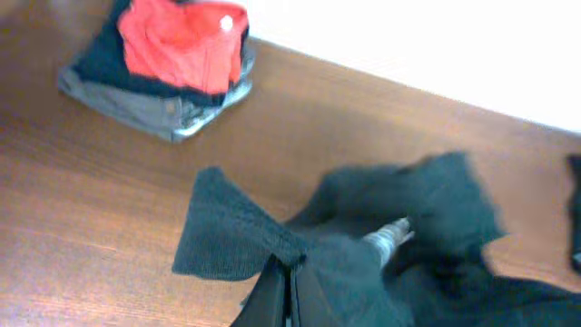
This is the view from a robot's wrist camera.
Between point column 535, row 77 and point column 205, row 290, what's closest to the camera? Point column 205, row 290
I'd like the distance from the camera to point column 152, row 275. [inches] 16.2 inches
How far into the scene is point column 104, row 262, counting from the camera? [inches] 16.0 inches
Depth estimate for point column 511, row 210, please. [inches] 23.6 inches
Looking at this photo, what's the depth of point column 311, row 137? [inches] 23.3 inches
